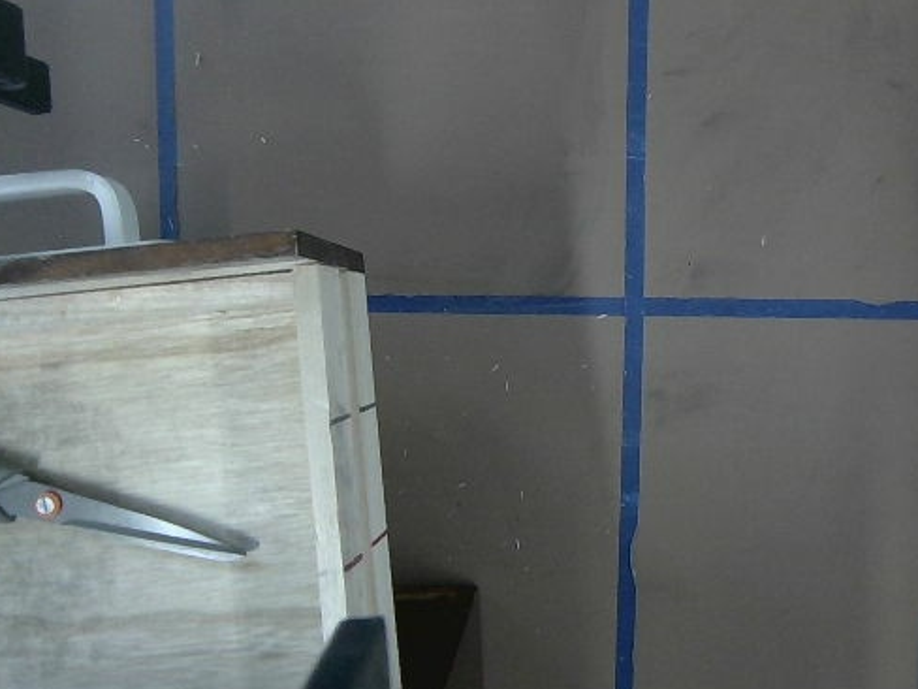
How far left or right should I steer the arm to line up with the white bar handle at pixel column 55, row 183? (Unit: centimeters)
21.2 centimeters to the left
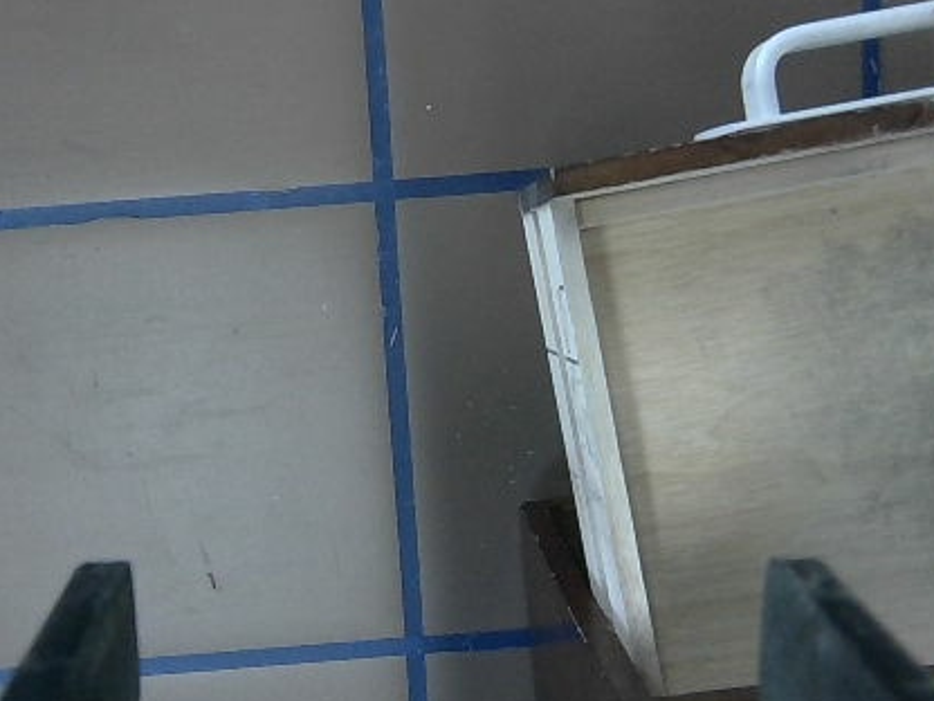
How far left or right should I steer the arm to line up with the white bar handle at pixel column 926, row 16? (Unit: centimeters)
17.7 centimeters to the right
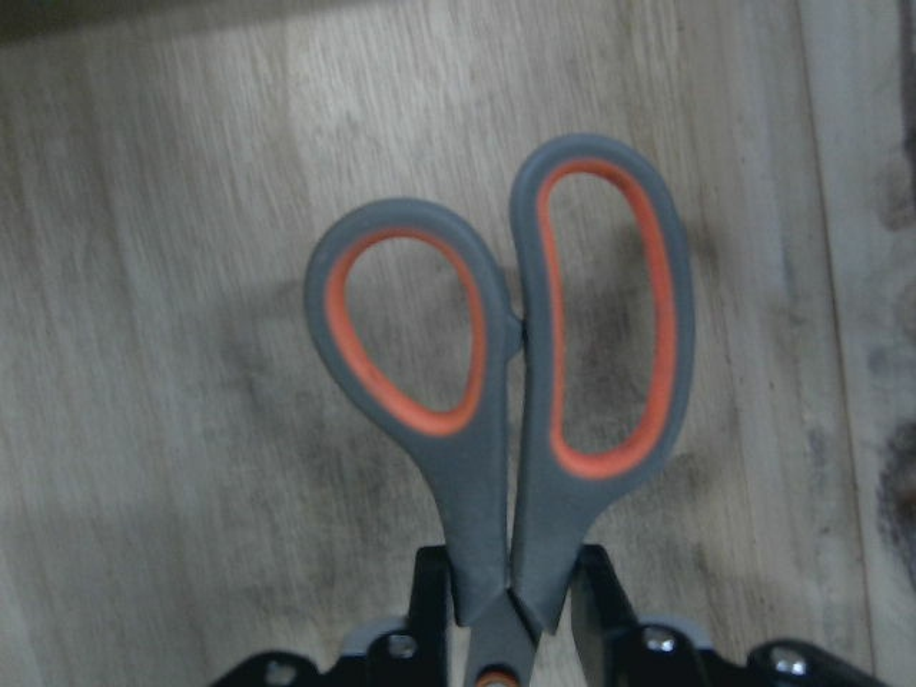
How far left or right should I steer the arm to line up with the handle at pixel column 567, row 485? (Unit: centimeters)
1.1 centimeters to the right
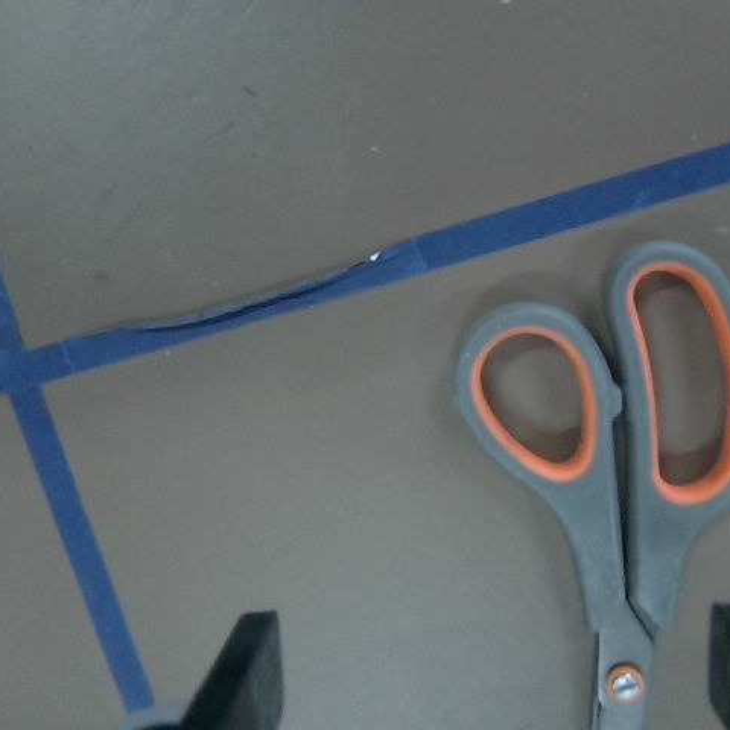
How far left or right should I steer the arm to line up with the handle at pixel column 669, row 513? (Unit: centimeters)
5.1 centimeters to the right
